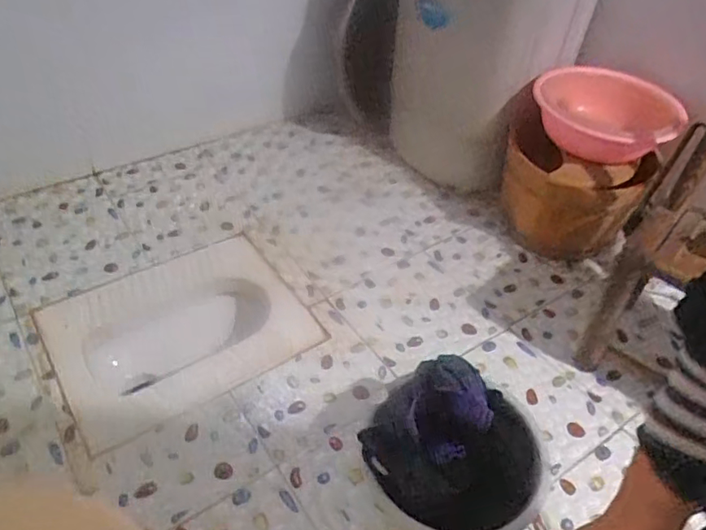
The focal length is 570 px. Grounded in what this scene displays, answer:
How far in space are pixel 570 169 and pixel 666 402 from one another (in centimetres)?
105.2

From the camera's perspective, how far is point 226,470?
1.035 meters

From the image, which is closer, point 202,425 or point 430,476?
point 430,476

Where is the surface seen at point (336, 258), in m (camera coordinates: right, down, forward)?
(-0.042, -0.016, 1.441)

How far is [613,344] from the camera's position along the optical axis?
127.5 centimetres

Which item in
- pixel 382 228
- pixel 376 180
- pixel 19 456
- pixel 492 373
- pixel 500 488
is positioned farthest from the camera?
pixel 376 180

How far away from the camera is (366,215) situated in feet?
5.217

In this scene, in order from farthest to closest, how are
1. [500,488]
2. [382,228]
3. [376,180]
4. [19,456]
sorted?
[376,180], [382,228], [19,456], [500,488]

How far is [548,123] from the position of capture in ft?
4.608

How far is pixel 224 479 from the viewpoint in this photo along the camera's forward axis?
3.353ft

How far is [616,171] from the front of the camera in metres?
1.359

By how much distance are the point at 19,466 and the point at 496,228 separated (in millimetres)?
1271

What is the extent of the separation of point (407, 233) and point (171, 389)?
0.741m

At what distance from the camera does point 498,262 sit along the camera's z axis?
1.506 meters

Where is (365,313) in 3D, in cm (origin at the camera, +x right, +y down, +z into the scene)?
(3.0, 11.5, 134.2)

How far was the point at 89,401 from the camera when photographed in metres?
1.111

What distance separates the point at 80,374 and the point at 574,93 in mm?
1482

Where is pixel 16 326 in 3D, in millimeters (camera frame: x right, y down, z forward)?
(-741, 135, 1247)

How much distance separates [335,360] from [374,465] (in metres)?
0.358

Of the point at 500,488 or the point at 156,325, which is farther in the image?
the point at 156,325

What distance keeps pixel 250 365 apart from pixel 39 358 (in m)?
0.438

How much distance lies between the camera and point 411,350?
4.144 feet

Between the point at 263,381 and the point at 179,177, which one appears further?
the point at 179,177
